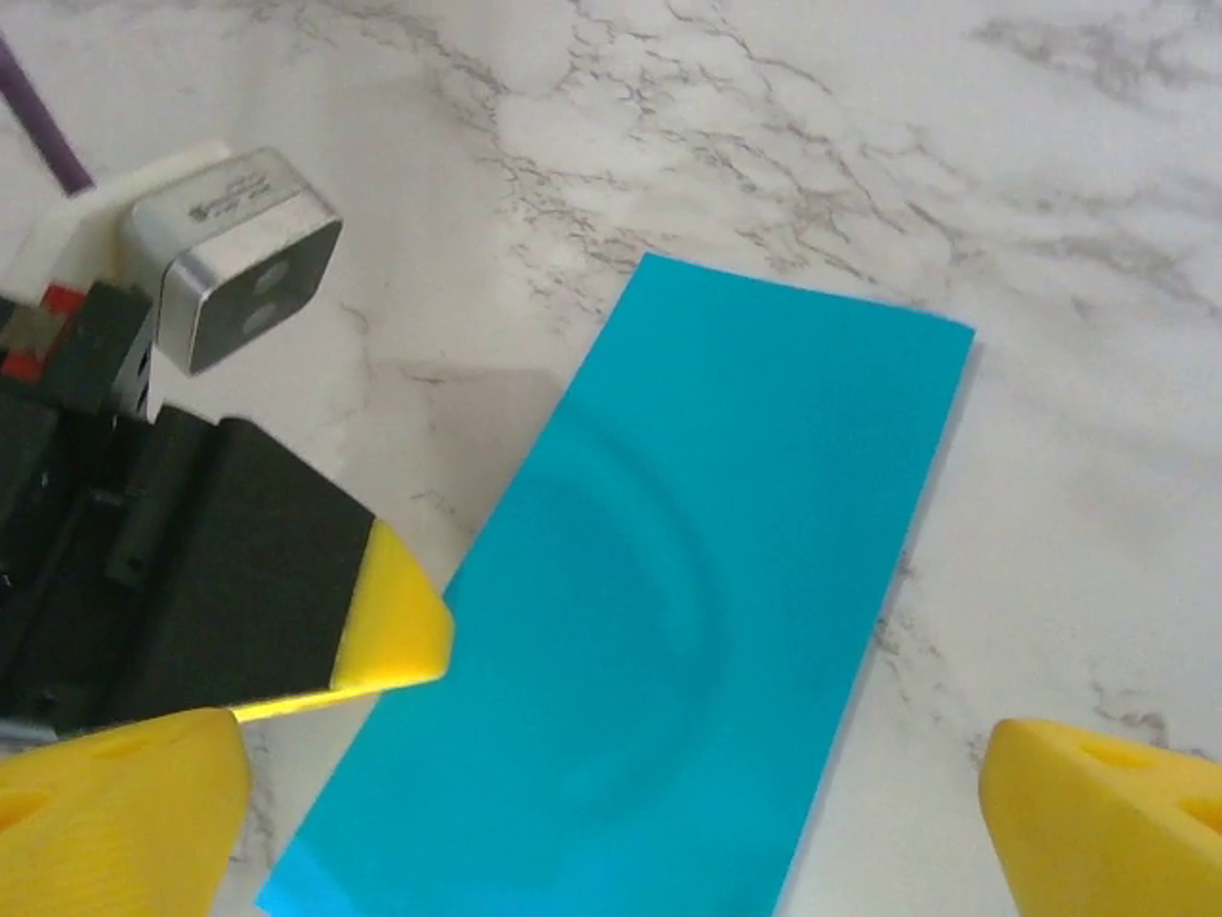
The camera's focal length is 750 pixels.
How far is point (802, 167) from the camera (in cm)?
24.1
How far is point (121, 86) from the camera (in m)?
0.353
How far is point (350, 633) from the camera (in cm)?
14.5
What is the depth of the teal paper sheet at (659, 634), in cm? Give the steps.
Actual size ≈ 10.4 cm
Endpoints: (462, 564), (846, 702)
Size in the image = √((846 - 462)² + (702 - 564)²) = 408 px
Depth = focal length · actual size / size in the image = 750 · 10.4 / 408 = 19.1 cm
